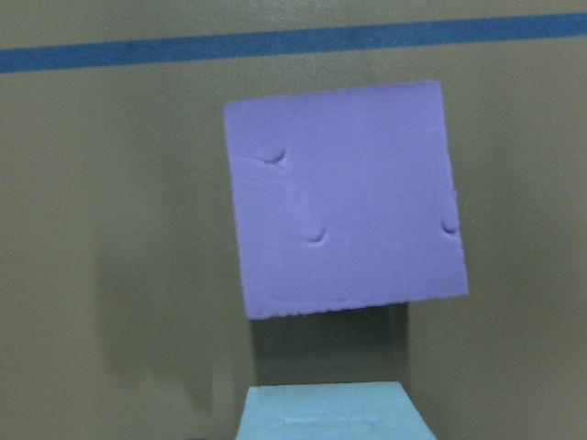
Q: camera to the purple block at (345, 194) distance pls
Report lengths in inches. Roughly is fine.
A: 5
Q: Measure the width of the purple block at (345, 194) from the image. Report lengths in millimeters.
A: 60
